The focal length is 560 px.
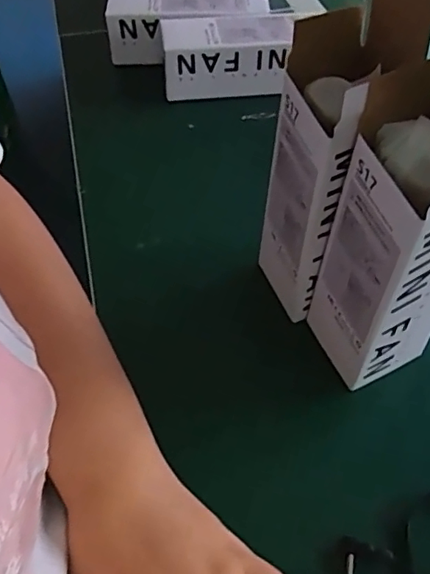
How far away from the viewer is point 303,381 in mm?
394

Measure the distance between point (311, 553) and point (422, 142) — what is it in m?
0.23

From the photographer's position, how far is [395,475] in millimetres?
334

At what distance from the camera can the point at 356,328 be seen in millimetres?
334

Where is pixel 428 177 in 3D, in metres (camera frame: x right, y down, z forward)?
(0.098, -0.050, 0.251)

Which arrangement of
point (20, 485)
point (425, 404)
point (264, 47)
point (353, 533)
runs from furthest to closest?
point (264, 47)
point (425, 404)
point (353, 533)
point (20, 485)

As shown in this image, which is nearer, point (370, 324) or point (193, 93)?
point (370, 324)

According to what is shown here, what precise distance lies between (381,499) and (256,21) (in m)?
0.47

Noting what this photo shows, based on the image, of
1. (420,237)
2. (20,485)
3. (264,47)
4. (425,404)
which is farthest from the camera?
(264,47)

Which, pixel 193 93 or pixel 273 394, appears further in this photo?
pixel 193 93

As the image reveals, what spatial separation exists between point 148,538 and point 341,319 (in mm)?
167

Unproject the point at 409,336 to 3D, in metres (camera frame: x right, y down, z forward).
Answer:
(0.120, 0.030, 0.343)

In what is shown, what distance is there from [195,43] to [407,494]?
0.44 meters

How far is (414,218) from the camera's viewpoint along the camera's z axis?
237mm

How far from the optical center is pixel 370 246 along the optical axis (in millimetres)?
287

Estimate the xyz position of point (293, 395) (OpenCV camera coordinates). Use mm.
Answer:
(54, 74, 390)

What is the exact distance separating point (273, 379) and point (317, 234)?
4.80 inches

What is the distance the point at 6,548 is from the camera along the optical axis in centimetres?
18.1

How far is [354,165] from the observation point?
27.9 centimetres

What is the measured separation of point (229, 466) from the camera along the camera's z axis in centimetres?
35.9

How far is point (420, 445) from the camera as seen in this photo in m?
0.35

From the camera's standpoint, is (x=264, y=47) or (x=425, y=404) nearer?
(x=425, y=404)

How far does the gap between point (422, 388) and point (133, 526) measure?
0.21 m
